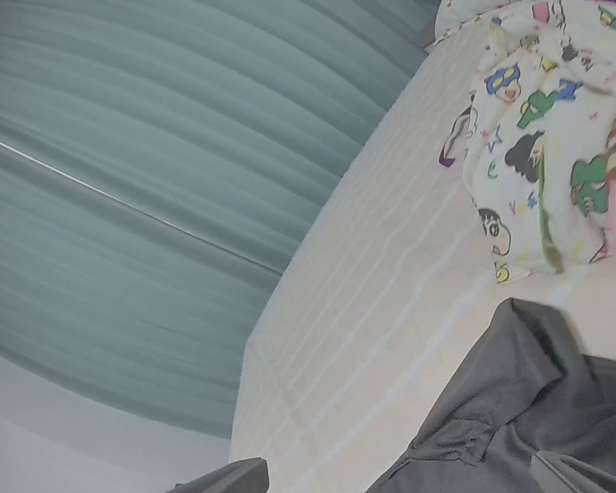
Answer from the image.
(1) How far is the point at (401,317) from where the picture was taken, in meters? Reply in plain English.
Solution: The distance between the lens and the point at (401,317) is 0.340 m.
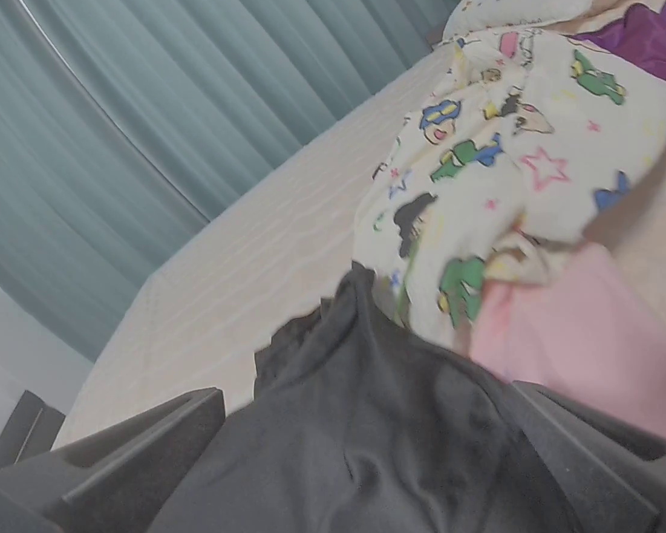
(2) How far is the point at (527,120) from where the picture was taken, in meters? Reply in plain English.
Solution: The distance between the lens and the point at (527,120) is 0.145 m.
